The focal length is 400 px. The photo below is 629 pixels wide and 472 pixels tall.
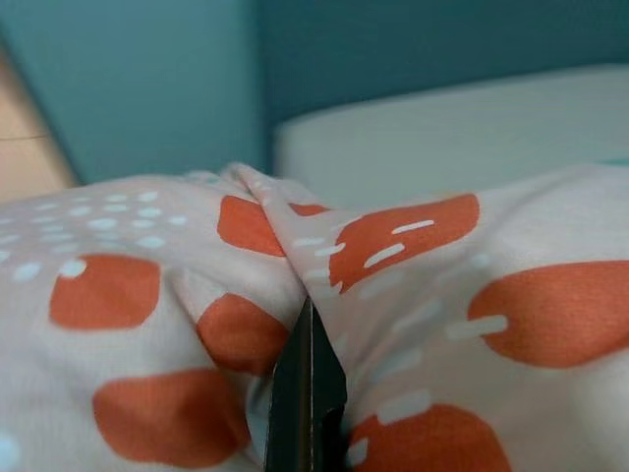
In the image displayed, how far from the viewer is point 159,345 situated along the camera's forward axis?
0.082 metres

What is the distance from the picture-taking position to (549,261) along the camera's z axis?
6.7 cm

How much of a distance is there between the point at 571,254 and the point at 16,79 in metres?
0.890

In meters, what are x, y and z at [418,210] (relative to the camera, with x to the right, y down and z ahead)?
(0.025, -0.005, 0.095)

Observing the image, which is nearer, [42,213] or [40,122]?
[42,213]

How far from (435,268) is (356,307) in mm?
18

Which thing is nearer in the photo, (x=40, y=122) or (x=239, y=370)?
(x=239, y=370)

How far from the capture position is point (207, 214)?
13.3 centimetres

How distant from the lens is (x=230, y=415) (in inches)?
3.09

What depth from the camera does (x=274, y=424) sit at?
0.224 feet

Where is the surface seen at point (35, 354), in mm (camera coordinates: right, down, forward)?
(-54, 24, 77)

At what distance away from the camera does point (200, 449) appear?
7.4 cm

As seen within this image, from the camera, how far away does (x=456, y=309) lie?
0.224 feet

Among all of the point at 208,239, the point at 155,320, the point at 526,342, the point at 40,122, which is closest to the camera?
the point at 526,342

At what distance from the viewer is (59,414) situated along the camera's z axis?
0.235ft

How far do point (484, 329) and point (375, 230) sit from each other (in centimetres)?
3.6

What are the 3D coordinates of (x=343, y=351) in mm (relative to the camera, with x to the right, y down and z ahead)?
(6, 23, 77)

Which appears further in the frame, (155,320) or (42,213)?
(42,213)

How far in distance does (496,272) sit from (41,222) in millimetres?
140

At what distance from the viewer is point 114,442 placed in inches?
2.80

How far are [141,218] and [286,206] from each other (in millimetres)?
53

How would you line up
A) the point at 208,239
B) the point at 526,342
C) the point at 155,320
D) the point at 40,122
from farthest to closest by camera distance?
the point at 40,122 > the point at 208,239 > the point at 155,320 > the point at 526,342
